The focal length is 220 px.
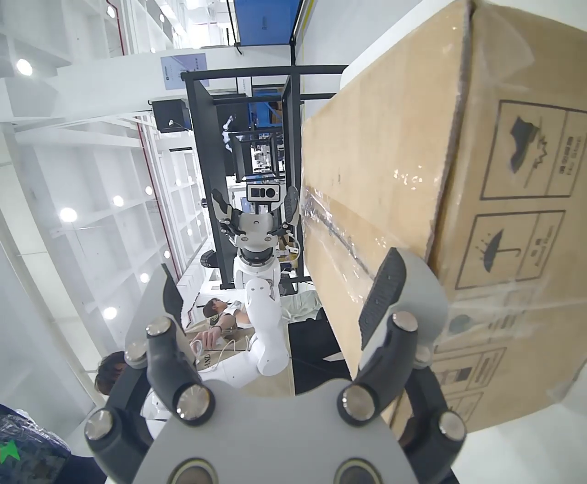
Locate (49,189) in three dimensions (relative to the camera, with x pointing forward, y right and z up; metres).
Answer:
(3.003, -3.571, 0.795)

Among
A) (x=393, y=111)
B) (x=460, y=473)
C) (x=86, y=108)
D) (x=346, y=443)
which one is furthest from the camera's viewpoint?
(x=86, y=108)

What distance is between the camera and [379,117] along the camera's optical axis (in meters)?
0.126

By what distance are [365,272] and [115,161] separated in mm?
5563

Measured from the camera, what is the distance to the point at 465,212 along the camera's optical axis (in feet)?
0.318

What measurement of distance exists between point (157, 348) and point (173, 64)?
4.132 meters

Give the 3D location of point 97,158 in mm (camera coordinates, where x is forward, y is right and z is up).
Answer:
(3789, -3506, 1513)

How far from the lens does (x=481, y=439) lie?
25.1cm

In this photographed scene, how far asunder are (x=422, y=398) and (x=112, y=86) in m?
4.527

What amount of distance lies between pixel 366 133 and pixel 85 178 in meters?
5.062

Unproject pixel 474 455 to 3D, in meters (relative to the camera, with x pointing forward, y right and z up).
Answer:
(0.262, 0.238, -0.277)

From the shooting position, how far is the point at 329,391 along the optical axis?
0.062 metres

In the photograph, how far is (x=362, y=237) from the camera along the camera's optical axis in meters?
0.165

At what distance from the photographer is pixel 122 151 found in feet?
14.215

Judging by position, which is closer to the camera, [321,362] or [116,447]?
[116,447]

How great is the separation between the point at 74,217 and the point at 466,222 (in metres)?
4.818

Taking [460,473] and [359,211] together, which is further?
[460,473]

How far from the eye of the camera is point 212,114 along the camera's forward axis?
0.890 meters

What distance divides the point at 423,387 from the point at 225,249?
0.873m

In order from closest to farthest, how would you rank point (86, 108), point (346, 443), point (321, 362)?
1. point (346, 443)
2. point (321, 362)
3. point (86, 108)

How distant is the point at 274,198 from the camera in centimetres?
41.9

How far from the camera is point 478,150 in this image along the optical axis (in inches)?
3.44

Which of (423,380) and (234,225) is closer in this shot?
(423,380)
